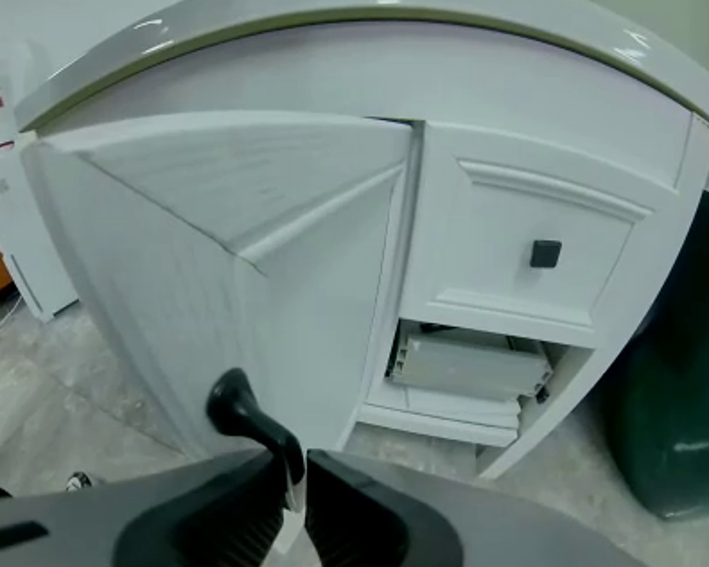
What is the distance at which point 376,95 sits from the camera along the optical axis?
0.239 m

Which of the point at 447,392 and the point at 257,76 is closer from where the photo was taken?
the point at 257,76

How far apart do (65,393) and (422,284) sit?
1.132 meters

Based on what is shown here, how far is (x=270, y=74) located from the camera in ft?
0.770

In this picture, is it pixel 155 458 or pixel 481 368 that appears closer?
pixel 481 368

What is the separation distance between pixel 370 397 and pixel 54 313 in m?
1.607

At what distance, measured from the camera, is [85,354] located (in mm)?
706

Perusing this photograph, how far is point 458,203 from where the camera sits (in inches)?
10.62

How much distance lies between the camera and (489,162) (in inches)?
9.63

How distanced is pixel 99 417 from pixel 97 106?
2.702ft

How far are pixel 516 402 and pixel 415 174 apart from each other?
0.456m

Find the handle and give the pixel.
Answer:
(236, 406)

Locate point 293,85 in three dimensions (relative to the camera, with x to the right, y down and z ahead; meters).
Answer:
(-0.052, -0.199, 0.240)

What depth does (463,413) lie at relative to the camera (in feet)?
1.543

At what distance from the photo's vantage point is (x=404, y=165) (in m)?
0.263

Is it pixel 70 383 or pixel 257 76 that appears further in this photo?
pixel 70 383

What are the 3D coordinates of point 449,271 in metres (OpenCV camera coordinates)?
(0.107, -0.014, 0.308)

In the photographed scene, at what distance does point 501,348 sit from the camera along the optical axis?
15.82 inches
